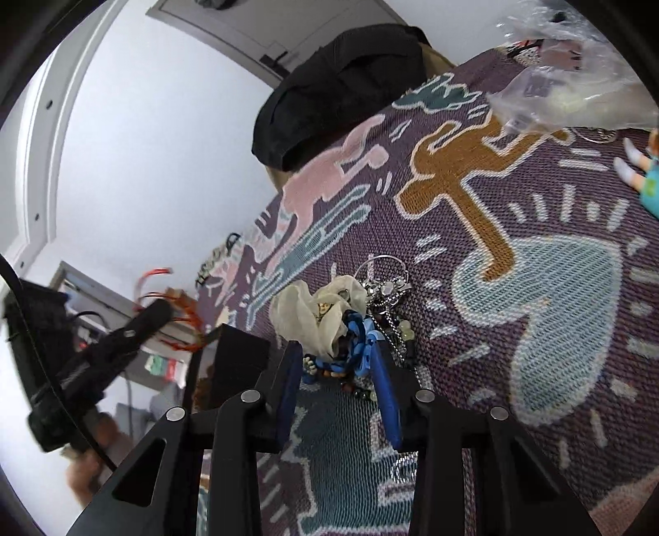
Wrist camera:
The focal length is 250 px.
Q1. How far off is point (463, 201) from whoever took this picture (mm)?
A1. I'd say 169 mm.

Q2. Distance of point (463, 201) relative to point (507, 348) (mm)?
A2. It comes to 114 mm.

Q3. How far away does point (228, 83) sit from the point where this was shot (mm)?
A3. It's 1061 mm away.

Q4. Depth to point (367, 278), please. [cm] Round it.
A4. That's 21 cm.

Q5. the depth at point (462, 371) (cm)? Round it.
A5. About 12 cm.

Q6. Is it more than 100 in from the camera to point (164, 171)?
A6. Nope

